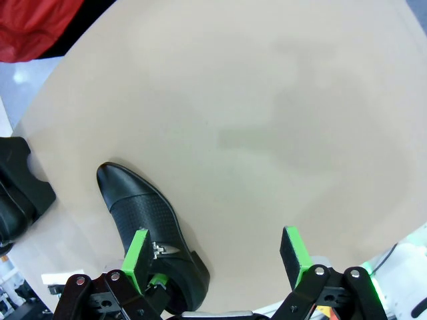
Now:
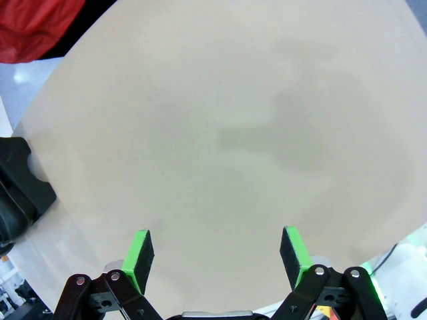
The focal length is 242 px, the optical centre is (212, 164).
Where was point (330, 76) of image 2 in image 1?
[331, 75]
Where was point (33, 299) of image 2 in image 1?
[33, 299]
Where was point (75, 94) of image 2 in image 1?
[75, 93]
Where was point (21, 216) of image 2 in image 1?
[21, 216]
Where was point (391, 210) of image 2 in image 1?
[391, 210]
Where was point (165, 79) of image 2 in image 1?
[164, 78]
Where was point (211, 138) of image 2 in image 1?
[211, 137]
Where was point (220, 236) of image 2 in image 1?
[220, 236]
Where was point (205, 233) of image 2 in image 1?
[205, 232]
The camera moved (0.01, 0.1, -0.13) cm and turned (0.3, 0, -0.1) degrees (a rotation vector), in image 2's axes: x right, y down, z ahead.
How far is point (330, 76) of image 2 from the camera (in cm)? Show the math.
Same point in image 1: (331, 75)
Lens distortion: too large to triangulate
Estimated depth ≈ 28.4 cm
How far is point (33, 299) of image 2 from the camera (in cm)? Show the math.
Same point in image 1: (33, 299)
Lens distortion: too large to triangulate
Estimated depth ≈ 205.7 cm
